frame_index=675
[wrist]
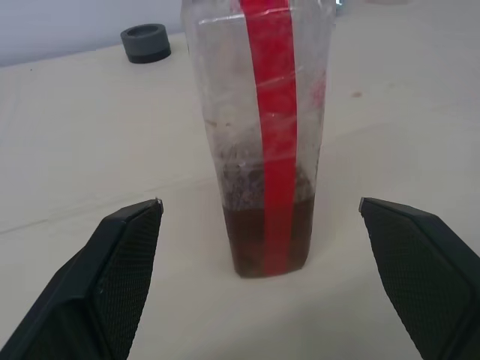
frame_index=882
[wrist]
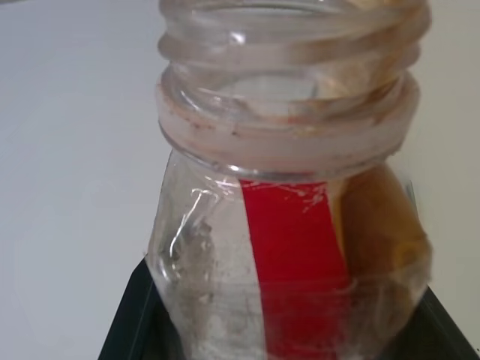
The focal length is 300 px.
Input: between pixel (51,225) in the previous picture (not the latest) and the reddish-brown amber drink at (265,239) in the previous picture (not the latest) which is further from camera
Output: Pixel (51,225) in the previous picture (not the latest)
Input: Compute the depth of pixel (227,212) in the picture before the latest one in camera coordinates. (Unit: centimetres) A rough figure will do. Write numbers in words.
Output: Fourteen centimetres
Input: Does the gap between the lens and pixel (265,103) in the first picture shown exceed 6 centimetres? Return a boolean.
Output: True
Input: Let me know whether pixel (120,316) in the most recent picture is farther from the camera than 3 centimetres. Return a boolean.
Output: True
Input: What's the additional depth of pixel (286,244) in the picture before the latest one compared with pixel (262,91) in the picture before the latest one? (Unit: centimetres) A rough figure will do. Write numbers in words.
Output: Four centimetres
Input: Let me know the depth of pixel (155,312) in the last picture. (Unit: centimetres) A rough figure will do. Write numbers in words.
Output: Six centimetres
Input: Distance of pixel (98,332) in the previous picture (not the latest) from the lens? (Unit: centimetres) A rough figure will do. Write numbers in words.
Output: Six centimetres
